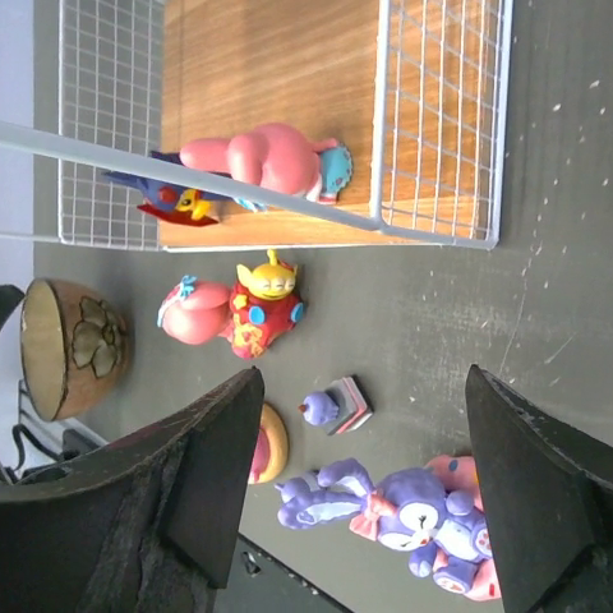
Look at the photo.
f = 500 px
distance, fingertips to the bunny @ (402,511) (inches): 3.1
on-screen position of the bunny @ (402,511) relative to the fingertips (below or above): below
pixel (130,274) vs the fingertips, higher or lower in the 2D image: higher
